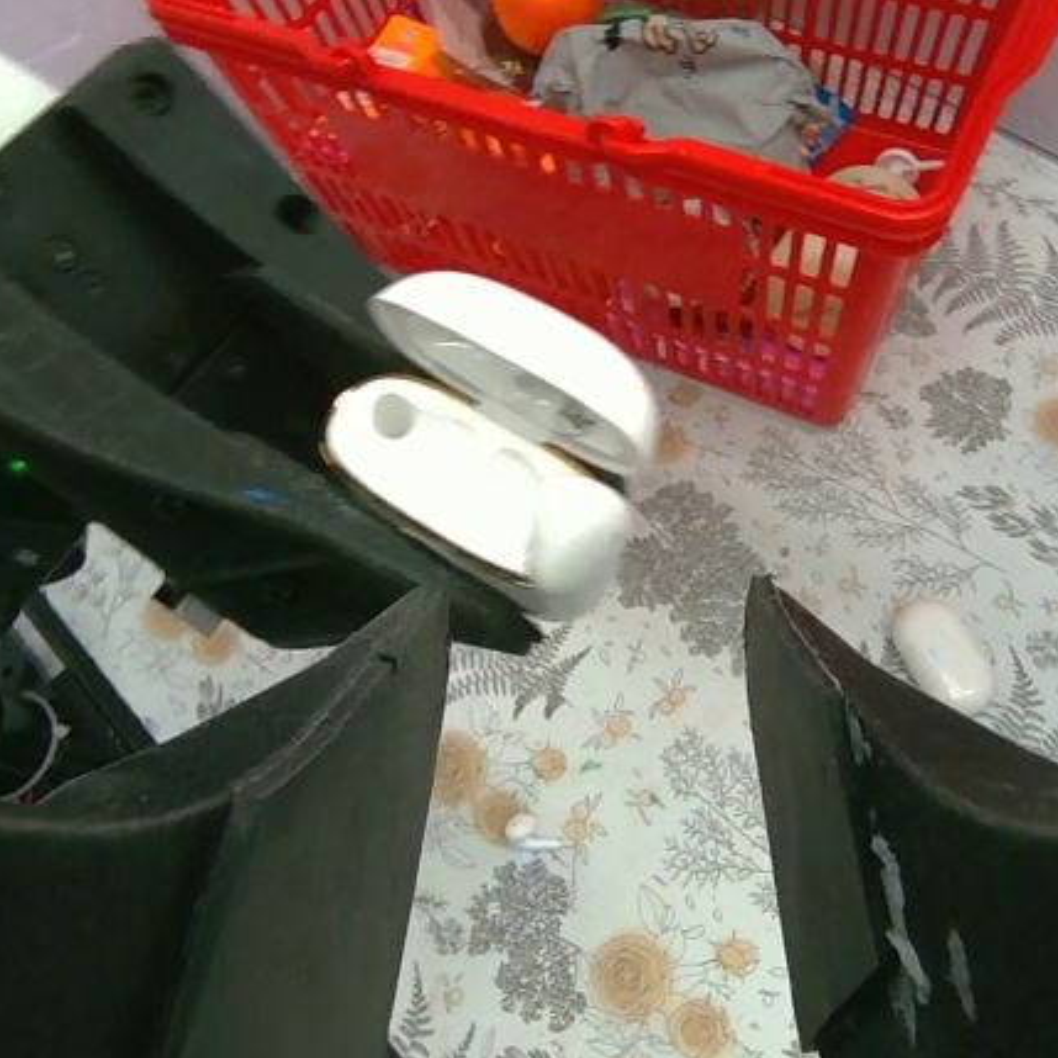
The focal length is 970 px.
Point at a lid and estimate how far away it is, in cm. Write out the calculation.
Pixel: (541, 373)
Endpoints: (384, 289), (658, 437)
Size in pixels = √((658 − 384)² + (437 − 289)²) = 311 px
Physical size ≈ 5.0 cm
Depth = focal length × physical size / size in pixels = 970 × 5.0 / 311 = 15.6 cm
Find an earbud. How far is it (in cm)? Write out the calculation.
Pixel: (580, 521)
Endpoints: (568, 597), (590, 478)
Size in pixels = √((590 − 568)² + (597 − 478)²) = 121 px
Physical size ≈ 1.9 cm
Depth = focal length × physical size / size in pixels = 970 × 1.9 / 121 = 15.2 cm
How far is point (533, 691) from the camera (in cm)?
56.6
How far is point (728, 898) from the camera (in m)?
0.504
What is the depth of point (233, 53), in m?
0.515
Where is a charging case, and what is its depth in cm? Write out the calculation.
Pixel: (487, 457)
Endpoints: (375, 378), (627, 504)
Size in pixels = √((627 − 375)² + (504 − 378)²) = 282 px
Physical size ≈ 4.9 cm
Depth = focal length × physical size / size in pixels = 970 × 4.9 / 282 = 16.9 cm
